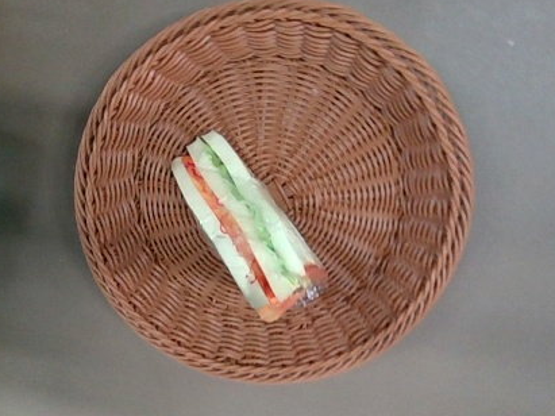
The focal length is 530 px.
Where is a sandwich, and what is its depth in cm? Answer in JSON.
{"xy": [277, 270], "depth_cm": 33.5}
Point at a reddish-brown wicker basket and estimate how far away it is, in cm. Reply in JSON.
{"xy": [334, 111], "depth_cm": 39.8}
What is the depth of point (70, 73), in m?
0.421
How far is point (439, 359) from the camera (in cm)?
48.2
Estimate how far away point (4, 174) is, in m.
0.455
